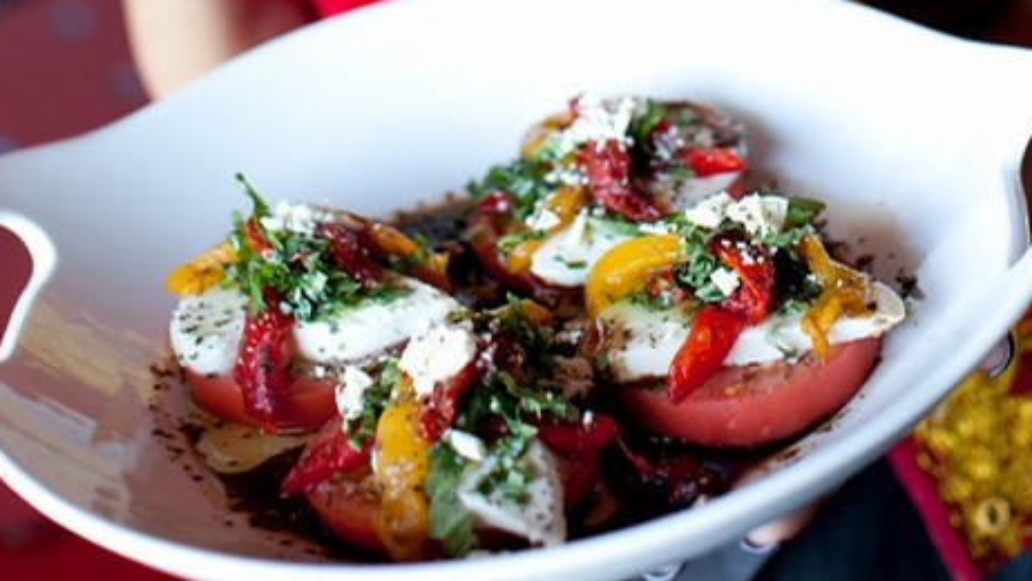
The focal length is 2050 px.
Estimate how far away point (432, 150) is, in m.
0.702
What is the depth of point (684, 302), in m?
0.584
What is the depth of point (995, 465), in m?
0.707
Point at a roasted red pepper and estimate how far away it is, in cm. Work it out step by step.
Pixel: (722, 316)
Edge pixels: (675, 401), (760, 249)
Apparent size = √((760 − 675)² + (401 − 249)²) = 174 px
Physical size ≈ 4.8 cm
Distance = focal length × physical size ÷ apparent size = 2050 × 4.8 ÷ 174 = 56.6 cm
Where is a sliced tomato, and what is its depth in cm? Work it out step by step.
Pixel: (753, 398)
Edge pixels: (624, 418), (870, 372)
Apparent size = √((870 − 624)² + (418 − 372)²) = 250 px
Physical size ≈ 6.9 cm
Distance = focal length × physical size ÷ apparent size = 2050 × 6.9 ÷ 250 = 56.6 cm
